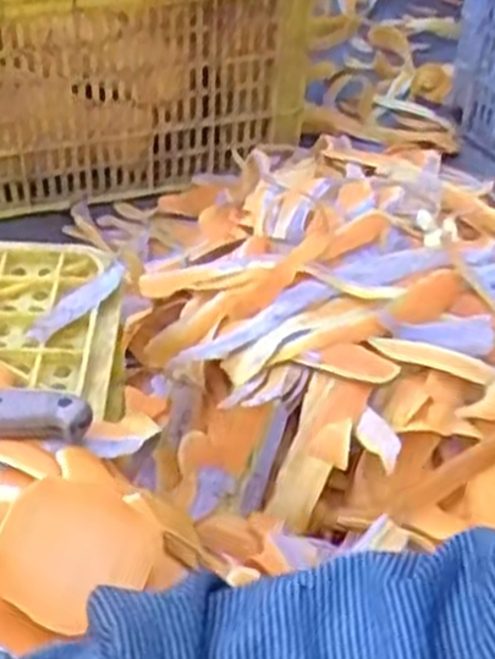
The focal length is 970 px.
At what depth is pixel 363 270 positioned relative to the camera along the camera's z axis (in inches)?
33.32

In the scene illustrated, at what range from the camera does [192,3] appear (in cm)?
124.7

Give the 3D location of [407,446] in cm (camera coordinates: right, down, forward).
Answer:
(11.8, 8.8, 73.3)

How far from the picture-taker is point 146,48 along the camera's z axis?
49.42 inches

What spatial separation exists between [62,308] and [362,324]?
0.814ft

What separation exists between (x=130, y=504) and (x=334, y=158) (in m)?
0.74

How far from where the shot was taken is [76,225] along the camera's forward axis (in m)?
1.25

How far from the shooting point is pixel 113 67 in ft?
4.14

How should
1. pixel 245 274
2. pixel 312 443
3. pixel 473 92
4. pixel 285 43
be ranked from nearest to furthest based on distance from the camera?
pixel 312 443, pixel 245 274, pixel 285 43, pixel 473 92

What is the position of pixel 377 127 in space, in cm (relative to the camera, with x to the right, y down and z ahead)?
(20.2, -31.7, 159.4)

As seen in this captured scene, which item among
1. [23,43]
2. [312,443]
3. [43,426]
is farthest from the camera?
[23,43]

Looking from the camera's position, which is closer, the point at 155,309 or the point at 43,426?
the point at 43,426

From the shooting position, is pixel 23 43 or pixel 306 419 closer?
pixel 306 419

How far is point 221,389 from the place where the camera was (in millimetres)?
774

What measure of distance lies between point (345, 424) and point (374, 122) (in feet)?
3.24

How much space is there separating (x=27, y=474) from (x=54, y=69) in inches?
32.97

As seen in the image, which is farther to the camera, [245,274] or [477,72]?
[477,72]

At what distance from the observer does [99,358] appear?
0.65 m

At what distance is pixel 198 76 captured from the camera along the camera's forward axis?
1300mm

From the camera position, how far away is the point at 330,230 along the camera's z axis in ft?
2.84

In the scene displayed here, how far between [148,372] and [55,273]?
0.18 metres

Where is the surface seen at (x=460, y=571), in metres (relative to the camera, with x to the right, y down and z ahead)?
(0.061, 0.070, 0.283)
